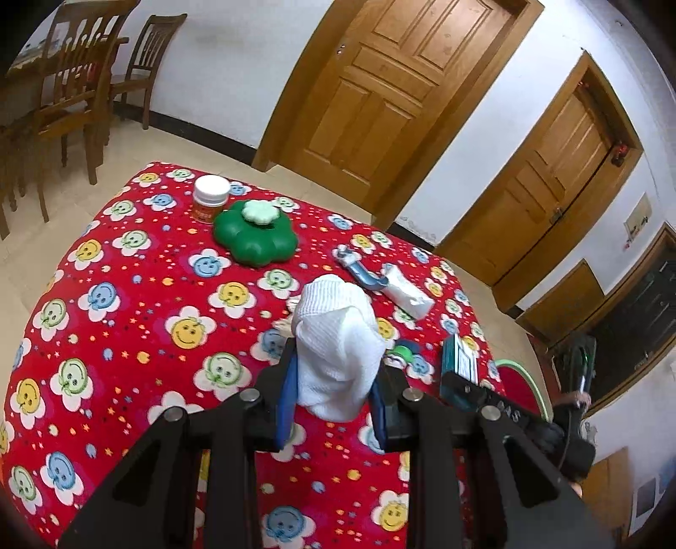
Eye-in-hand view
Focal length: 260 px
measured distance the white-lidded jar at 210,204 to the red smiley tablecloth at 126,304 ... 5 inches.
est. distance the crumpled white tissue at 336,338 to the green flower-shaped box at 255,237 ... 7 inches.
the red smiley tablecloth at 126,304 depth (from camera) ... 6 inches.
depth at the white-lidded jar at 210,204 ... 10 inches.
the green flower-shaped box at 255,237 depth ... 10 inches.
